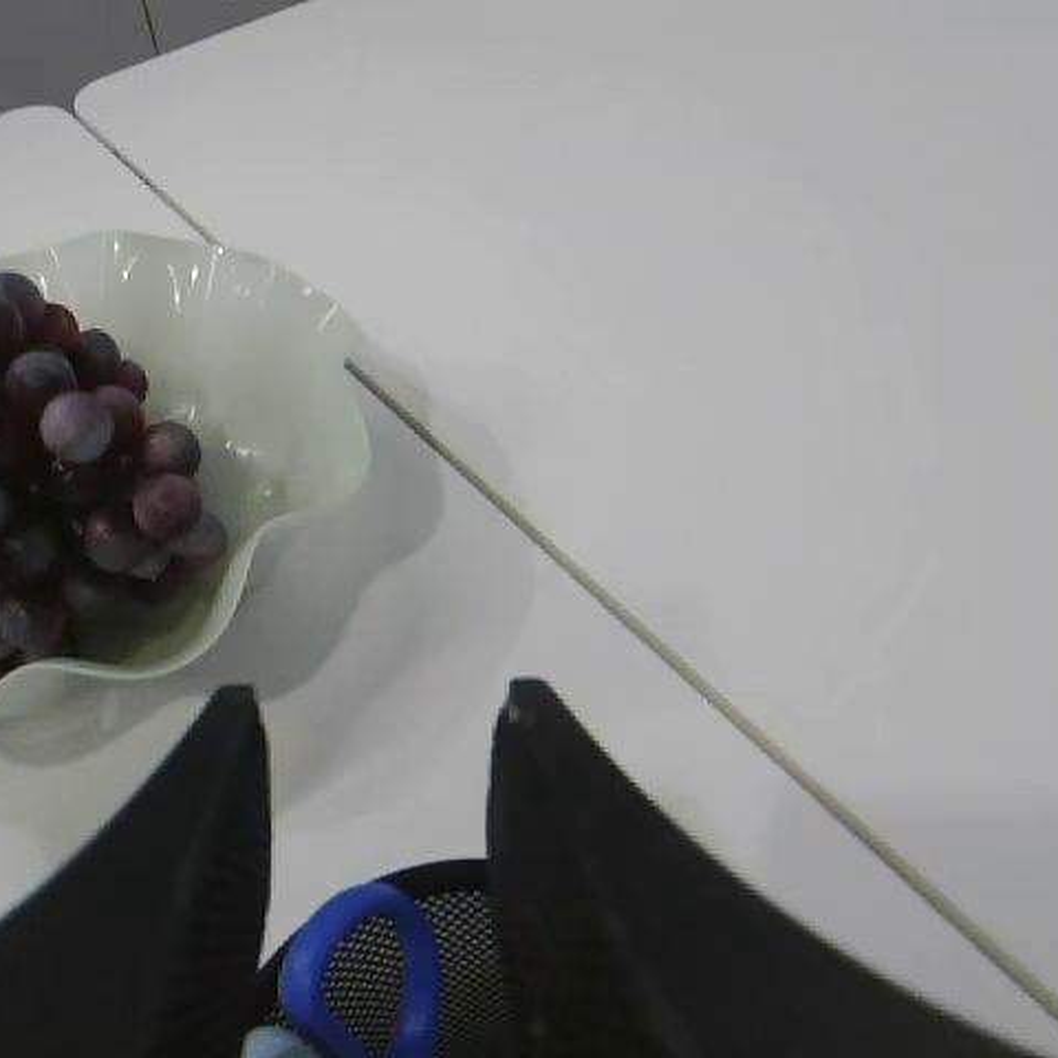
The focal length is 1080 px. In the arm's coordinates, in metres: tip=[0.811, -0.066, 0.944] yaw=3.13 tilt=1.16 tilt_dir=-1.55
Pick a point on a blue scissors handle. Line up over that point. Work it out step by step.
Blue scissors handle: pixel (358, 900)
Spot straight below the gripper: (398, 943)
Error right in the picture ≈ -0.006 m
Error up in the picture ≈ 0.005 m
Picture right, in the arm's axes = (cos(yaw), sin(yaw)) = (cos(3.13), sin(3.13)) = (-1.000, 0.012)
Picture up, in the arm's axes = (-sin(yaw), cos(yaw)) = (-0.012, -1.000)
Move = error right · picture right + error up · picture up = -0.006 · (-1.000, 0.012) + 0.005 · (-0.012, -1.000) = (0.006, -0.005) m
New position = tip + move = (0.811, -0.066) + (0.006, -0.005) = (0.817, -0.071) m
Distance to move = √(0.006² + (-0.005)²) = 0.008 m
Already lined up (within 0.02 m)? 0.008 < 0.02, so yes
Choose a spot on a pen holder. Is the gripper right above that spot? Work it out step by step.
Pen holder: pixel (450, 871)
Spot straight below the gripper: (398, 943)
Error right in the picture ≈ 0.009 m
Error up in the picture ≈ 0.010 m
Picture right, in the arm's axes = (cos(yaw), sin(yaw)) = (cos(3.13), sin(3.13)) = (-1.000, 0.012)
Picture up, in the arm's axes = (-sin(yaw), cos(yaw)) = (-0.012, -1.000)
Move = error right · picture right + error up · picture up = 0.009 · (-1.000, 0.012) + 0.010 · (-0.012, -1.000) = (-0.009, -0.010) m
New position = tip + move = (0.811, -0.066) + (-0.009, -0.010) = (0.802, -0.076) m
Distance to move = √((-0.009)² + (-0.010)²) = 0.013 m
Lined up (within 0.02 m)? 0.013 < 0.02, so yes
